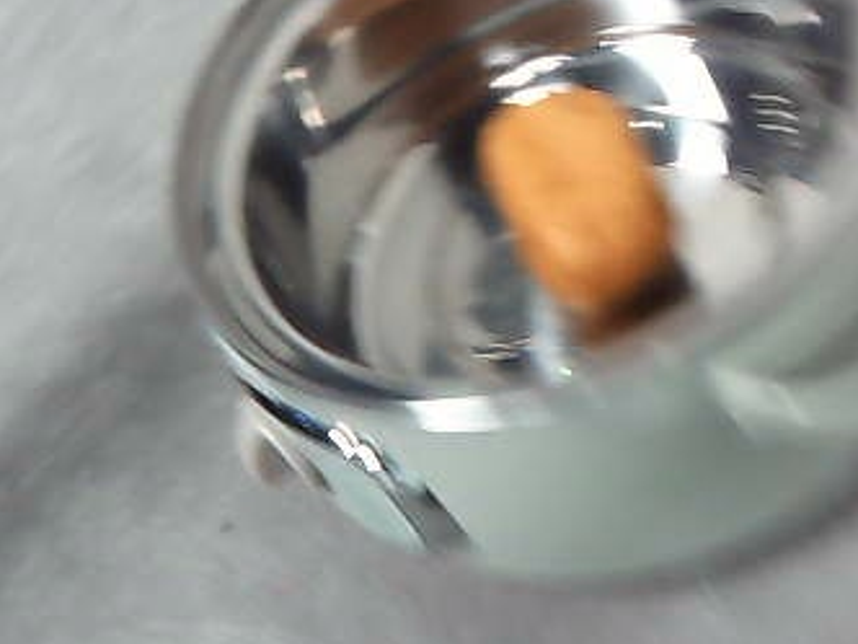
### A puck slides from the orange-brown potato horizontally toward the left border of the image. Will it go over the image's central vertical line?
yes

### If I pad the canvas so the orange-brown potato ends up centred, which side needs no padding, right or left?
left

